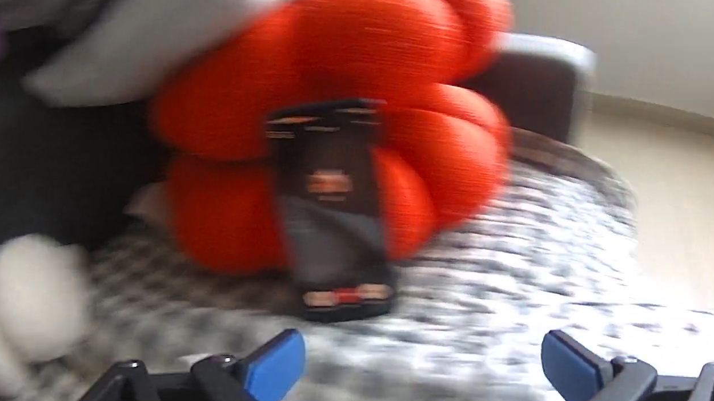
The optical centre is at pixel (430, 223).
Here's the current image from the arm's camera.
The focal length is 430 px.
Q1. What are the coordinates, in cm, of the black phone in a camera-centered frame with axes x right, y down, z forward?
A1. (-5.7, -1.7, 28.9)

